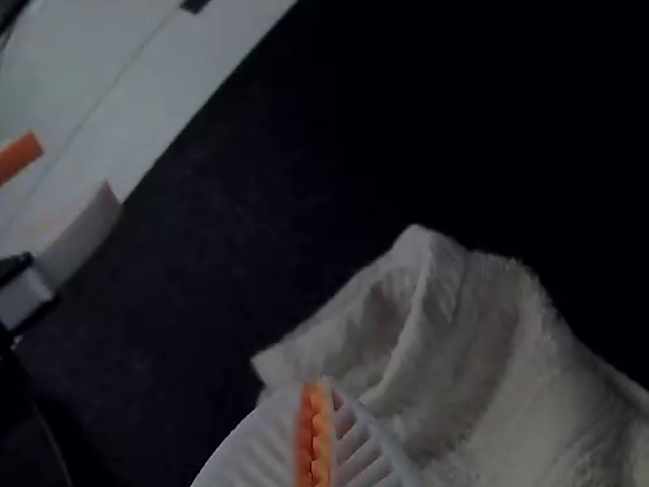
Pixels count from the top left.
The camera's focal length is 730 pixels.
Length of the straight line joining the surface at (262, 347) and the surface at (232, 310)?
33 mm

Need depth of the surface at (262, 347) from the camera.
331 mm

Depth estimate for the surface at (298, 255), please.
345 mm

